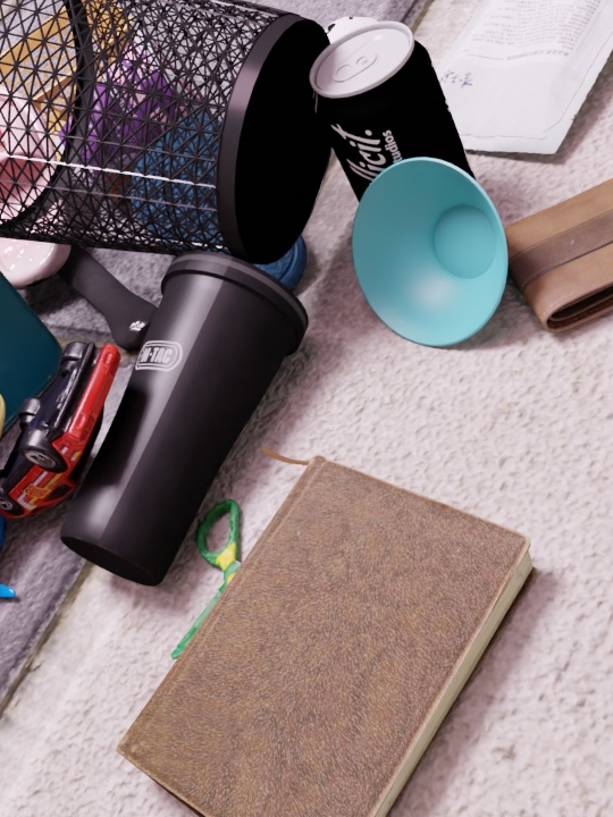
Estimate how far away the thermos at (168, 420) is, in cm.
69.4
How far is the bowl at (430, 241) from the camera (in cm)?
68.2
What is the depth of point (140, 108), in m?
0.885
